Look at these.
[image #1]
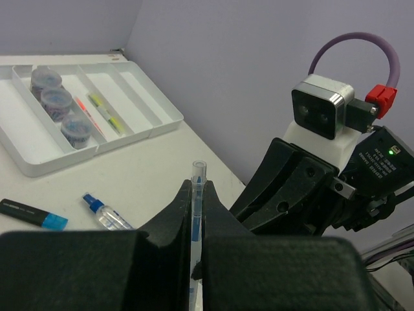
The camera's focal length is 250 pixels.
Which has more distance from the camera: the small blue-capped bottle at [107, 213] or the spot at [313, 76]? The small blue-capped bottle at [107, 213] is more distant.
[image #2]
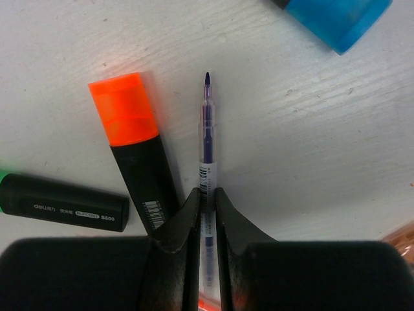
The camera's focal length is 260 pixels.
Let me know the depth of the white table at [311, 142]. Looks like 13.4 cm.
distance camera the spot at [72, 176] About 15.5 cm.
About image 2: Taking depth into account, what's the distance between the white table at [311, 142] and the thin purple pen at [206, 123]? approx 5.6 cm
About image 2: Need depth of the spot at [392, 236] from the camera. I'd estimate 14.9 cm.
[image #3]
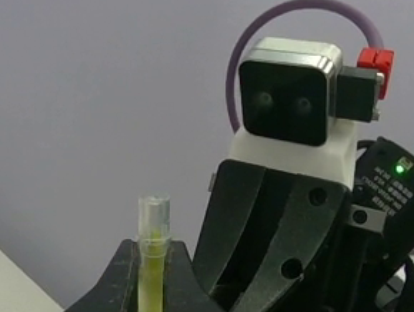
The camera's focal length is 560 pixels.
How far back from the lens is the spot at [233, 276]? Depth: 21.9 cm.
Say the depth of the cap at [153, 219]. Maybe 13.7 cm.
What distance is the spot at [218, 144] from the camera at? It's 79.2 cm away.
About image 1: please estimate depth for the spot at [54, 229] Somewhere near 42.3 cm.
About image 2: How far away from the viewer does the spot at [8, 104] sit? Somewhere near 14.1 cm.
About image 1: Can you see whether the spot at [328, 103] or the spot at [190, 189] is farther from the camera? The spot at [328, 103] is the farther one.
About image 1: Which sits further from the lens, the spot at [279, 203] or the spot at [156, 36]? The spot at [156, 36] is further away.
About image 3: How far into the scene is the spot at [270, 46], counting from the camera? The spot at [270, 46] sits about 24.6 cm away.
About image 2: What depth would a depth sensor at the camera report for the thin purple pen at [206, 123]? It's roughly 12.9 cm from the lens.
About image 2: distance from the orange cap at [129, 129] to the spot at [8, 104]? It comes to 7.9 cm.
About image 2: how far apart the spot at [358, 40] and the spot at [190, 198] Roughly 10.9 cm in a straight line.
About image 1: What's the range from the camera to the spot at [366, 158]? Maybe 23.8 cm.
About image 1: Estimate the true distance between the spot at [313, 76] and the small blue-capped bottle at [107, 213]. I get 43.0 cm.
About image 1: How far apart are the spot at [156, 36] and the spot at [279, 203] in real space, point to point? 82.4 cm or so.
